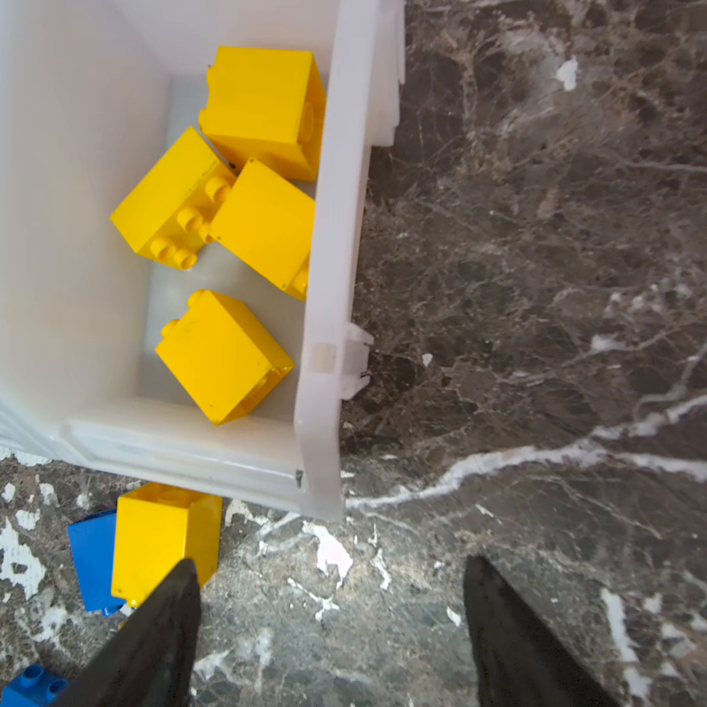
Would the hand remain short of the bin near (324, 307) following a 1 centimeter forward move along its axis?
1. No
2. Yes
2.
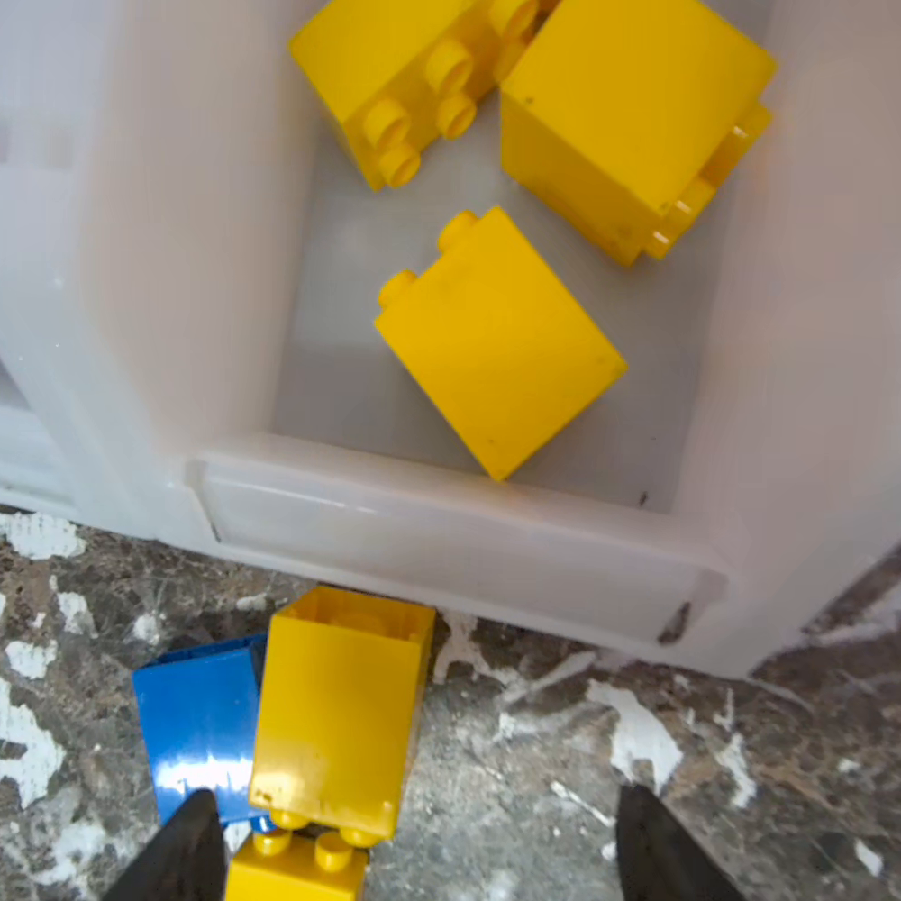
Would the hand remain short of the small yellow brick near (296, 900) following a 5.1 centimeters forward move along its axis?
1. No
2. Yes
1.
